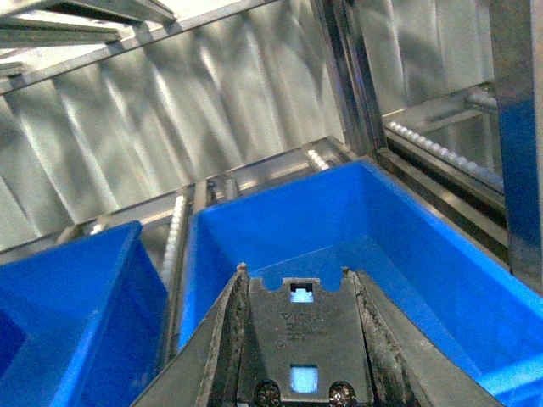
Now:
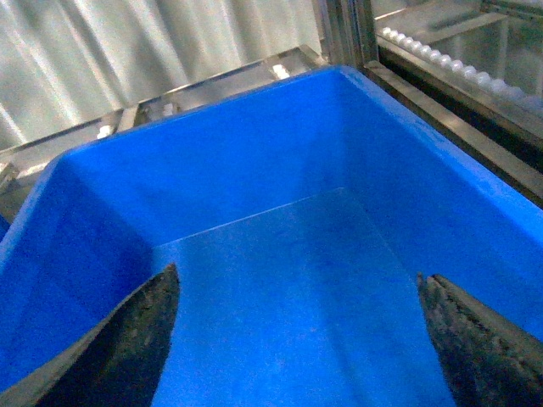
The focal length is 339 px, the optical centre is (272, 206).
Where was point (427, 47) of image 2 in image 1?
[423, 138]
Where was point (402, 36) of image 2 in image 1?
[404, 129]
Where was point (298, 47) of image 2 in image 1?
[326, 137]
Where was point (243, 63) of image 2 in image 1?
[284, 149]
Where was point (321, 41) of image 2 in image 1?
[344, 132]
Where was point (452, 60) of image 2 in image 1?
[441, 147]
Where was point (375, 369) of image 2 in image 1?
hidden
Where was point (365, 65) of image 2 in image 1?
[377, 151]
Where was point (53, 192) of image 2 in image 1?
[198, 234]
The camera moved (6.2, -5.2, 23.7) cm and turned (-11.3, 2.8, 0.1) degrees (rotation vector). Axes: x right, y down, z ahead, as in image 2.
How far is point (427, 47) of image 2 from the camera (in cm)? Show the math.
Match in image 1: (423, 138)
Lens distortion: small
Without the rotation = (423, 138) rotated by (11.3, -2.8, -0.1) degrees = (412, 67)
Shift in y = 67 - 47 = 20 px
Pixels from centre = 67 - 206 = -139 px
Depth = (focal length × move down - pixels from centre × move ahead) / shift = (339 × (-5.2) - (-139) × 23.7) / 20 = (-1762.8 - (-3294.3)) / 20 = 1531.5 / 20 = 76.6 cm
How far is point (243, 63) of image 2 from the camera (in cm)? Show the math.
Match in image 1: (284, 149)
Lens distortion: small
Without the rotation = (284, 149) rotated by (11.3, -2.8, -0.1) degrees = (267, 77)
Shift in x = 267 - 243 = 24 px
Pixels from centre = 267 - 272 = -5 px
Depth = (focal length × move right - pixels from centre × move ahead) / shift = (339 × 6.2 - (-5) × 23.7) / 24 = (2101.8 - (-118.5)) / 24 = 2220.3 / 24 = 92.5 cm
